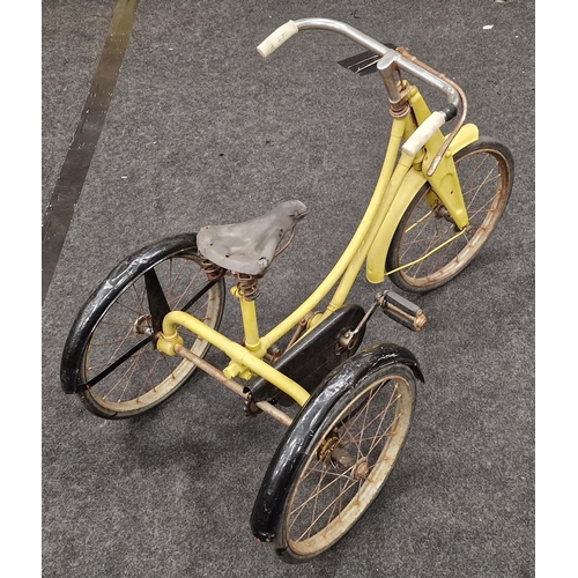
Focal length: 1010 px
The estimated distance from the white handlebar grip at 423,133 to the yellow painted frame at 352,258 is 0.30 m.
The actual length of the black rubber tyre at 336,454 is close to 0.40 m.
